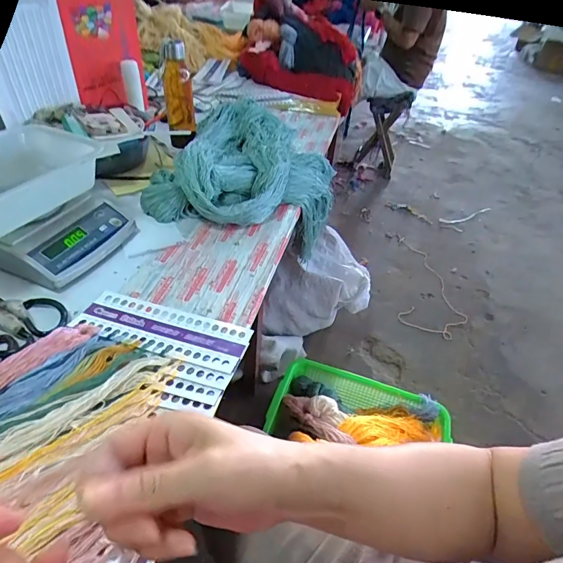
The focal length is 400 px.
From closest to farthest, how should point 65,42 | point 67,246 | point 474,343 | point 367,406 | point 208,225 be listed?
point 67,246
point 208,225
point 65,42
point 367,406
point 474,343

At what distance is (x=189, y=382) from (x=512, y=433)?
1.097 m

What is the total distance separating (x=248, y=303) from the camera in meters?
0.611

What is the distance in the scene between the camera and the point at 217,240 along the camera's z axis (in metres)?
0.726

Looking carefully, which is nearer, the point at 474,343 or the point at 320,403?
the point at 320,403

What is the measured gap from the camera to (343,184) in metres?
2.211

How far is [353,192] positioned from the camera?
2.123 metres

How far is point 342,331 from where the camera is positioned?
1391 millimetres

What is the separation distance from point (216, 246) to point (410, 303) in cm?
107.8

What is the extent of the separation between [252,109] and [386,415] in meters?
0.881

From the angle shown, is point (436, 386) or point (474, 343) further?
point (474, 343)

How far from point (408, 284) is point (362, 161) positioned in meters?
1.039

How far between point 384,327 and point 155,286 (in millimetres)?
1020

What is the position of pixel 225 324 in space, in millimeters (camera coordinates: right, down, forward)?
(-80, 62, 575)

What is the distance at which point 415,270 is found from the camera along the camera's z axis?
1747mm

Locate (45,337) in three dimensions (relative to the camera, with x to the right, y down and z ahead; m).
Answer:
(-0.301, 0.072, 0.513)

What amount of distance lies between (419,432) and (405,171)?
1.816m

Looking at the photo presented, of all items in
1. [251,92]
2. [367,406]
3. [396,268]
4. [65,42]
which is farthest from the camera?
[396,268]

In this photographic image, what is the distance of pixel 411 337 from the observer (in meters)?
1.444

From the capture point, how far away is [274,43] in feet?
4.439

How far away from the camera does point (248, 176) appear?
0.789 meters

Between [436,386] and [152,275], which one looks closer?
[152,275]

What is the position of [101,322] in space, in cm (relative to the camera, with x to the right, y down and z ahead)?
(-25.2, 5.7, 56.2)
